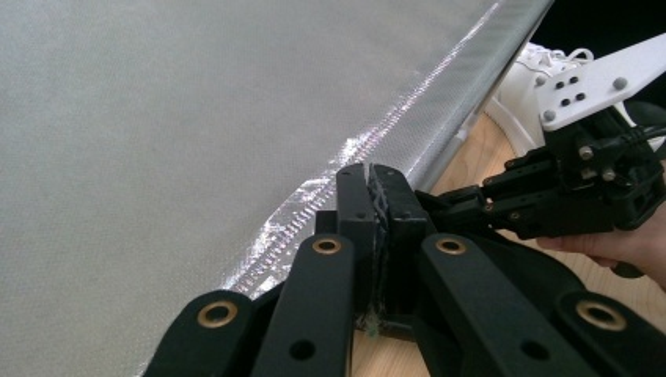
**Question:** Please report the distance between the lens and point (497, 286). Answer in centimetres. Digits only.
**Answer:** 6.1

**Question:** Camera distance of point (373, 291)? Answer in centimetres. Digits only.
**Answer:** 8.5

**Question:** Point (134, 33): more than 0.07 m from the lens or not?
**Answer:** yes

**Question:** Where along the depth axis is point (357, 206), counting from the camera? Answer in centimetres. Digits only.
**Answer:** 8.6

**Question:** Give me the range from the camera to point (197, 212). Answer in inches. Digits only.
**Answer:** 4.7

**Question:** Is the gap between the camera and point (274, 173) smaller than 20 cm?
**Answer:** yes

